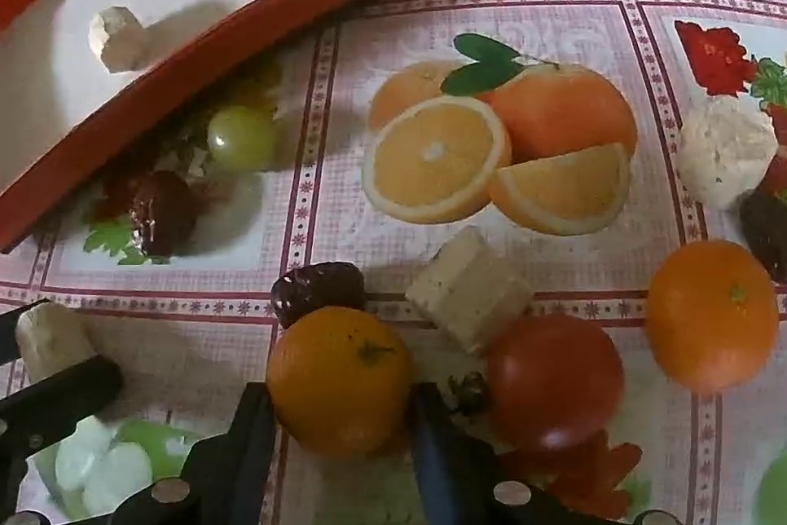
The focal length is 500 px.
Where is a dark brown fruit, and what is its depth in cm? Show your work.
Position in the image: (305, 288)
Edges: (270, 302), (363, 279)
Span in pixels = sqrt((363 - 270)**2 + (302 - 279)**2) = 96 px
Real span ~ 2.6 cm
Depth = focal length * real span / span in pixels = 500 * 2.6 / 96 = 13.5 cm
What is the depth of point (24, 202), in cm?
16.7
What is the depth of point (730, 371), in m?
0.08
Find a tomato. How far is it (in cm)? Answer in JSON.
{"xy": [553, 366], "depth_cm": 9.7}
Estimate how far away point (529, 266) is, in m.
0.13
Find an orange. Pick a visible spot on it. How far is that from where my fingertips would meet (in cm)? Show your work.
Where the fingertips would meet: pixel (338, 406), depth ~ 12.9 cm
Orange: pixel (340, 373), depth ~ 10.5 cm
Ahead = object depth - fingertip depth = 10.5 - 12.9 = -2.4 cm
Right of the fingertips ~ 0.0 cm
Down from the fingertips ~ -1.4 cm
Total distance = sqrt(ahead**2 + right**2 + down**2) = sqrt((-2.4)**2 + 0.0**2 + (-1.4)**2) = 2.8 cm
